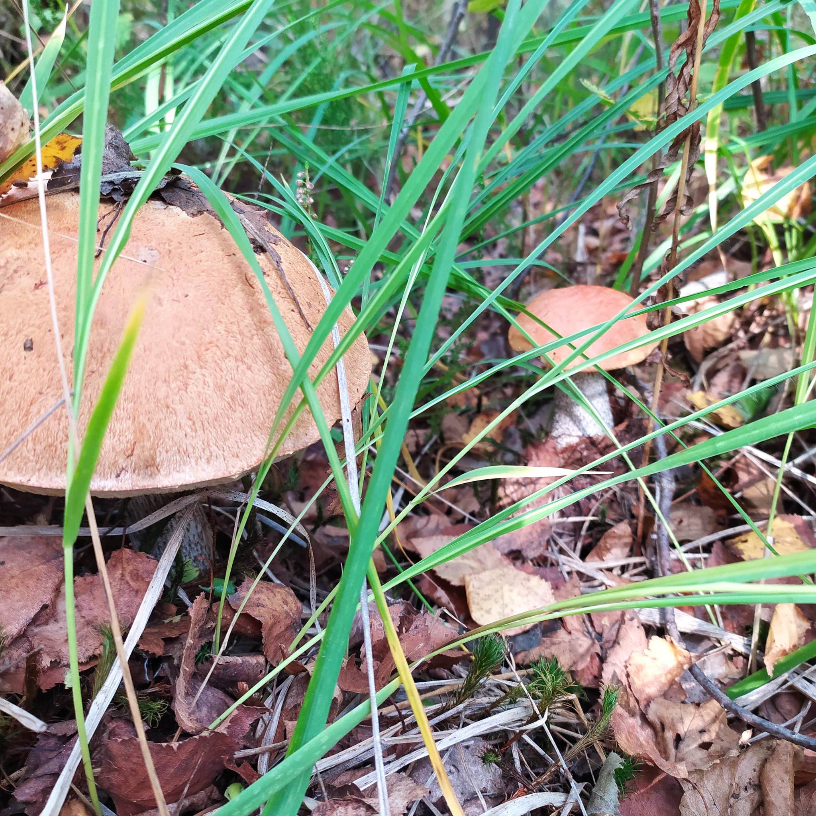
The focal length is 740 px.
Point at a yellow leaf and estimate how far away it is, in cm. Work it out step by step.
Location: (505, 596)
Edges: (467, 597), (552, 594)
Apparent size = √((552 − 467)² + (597 − 594)²) = 85 px
Actual size ≈ 3.4 cm
Distance = focal length × actual size / apparent size = 740 × 3.4 / 85 = 29.6 cm
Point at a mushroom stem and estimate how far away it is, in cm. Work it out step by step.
Location: (577, 414)
Edges: (560, 447), (601, 374)
Apparent size = √((601 − 560)² + (447 − 374)²) = 84 px
Actual size ≈ 4.1 cm
Distance = focal length × actual size / apparent size = 740 × 4.1 / 84 = 36.1 cm
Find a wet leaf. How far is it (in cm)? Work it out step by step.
Location: (271, 614)
Edges: (250, 579), (286, 654)
Apparent size = √((286 − 250)² + (654 − 579)²) = 83 px
Actual size ≈ 2.8 cm
Distance = focal length × actual size / apparent size = 740 × 2.8 / 83 = 25.0 cm
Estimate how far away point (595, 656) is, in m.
0.275
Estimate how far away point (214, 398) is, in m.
0.209
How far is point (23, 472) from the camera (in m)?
0.196
